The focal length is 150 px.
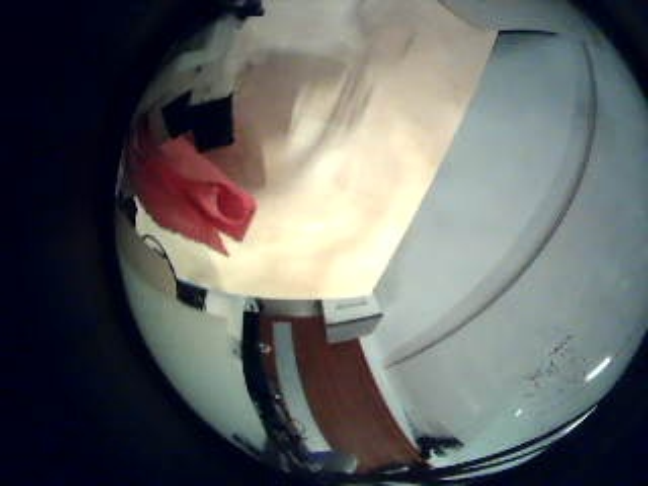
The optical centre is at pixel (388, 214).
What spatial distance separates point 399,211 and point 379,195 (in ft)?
0.155

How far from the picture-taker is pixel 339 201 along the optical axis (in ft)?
0.601

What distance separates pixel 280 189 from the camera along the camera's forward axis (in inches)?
5.69

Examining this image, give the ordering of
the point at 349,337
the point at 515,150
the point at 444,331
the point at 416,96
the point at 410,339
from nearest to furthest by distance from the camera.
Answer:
the point at 416,96 → the point at 515,150 → the point at 444,331 → the point at 410,339 → the point at 349,337

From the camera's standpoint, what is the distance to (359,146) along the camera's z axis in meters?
0.157

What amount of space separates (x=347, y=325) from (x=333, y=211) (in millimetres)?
995

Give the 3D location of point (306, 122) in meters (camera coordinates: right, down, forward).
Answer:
(-0.079, -0.089, 0.122)

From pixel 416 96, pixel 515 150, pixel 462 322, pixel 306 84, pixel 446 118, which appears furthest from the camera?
pixel 462 322

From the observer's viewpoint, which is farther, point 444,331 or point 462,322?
point 444,331

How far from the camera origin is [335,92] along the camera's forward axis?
116 millimetres

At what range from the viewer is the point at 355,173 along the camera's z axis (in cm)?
17.2

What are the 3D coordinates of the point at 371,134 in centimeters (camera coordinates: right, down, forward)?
(-1.9, -8.7, 15.5)

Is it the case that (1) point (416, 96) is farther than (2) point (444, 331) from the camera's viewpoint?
No

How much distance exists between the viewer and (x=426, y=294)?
2.473 ft

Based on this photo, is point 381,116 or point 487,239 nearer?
point 381,116

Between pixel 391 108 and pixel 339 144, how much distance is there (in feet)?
0.230

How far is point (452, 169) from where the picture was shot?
2.261ft

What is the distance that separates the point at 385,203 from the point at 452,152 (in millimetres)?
644

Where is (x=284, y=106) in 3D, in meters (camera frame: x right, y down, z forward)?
(-0.097, -0.100, 0.104)

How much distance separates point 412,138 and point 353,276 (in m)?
0.254

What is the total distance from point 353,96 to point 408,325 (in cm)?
110.0

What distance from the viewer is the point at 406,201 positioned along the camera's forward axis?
0.741ft

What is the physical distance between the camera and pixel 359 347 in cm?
105.2
